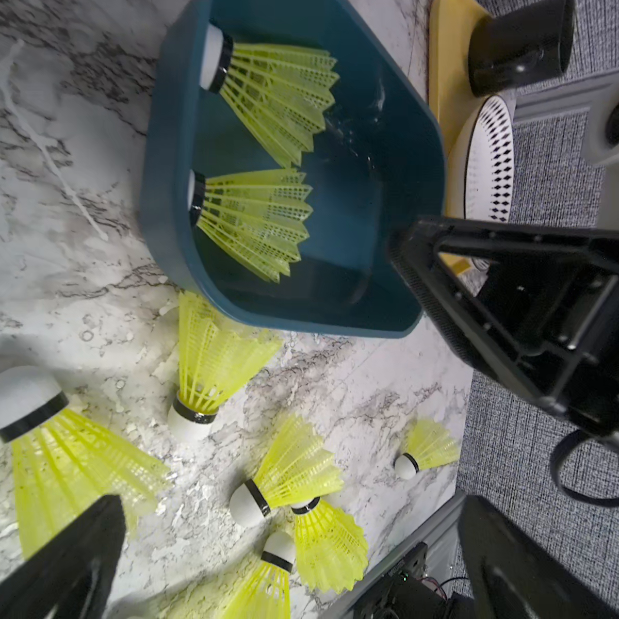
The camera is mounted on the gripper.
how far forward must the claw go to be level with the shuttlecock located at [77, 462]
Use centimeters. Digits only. 4
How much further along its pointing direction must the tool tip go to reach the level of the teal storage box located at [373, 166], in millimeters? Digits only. 275
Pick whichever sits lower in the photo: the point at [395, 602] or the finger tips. The point at [395, 602]
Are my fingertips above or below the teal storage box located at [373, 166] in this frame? Below
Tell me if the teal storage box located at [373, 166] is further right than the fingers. Yes
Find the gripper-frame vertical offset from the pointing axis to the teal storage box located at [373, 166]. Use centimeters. 6 up
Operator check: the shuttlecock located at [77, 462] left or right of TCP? left
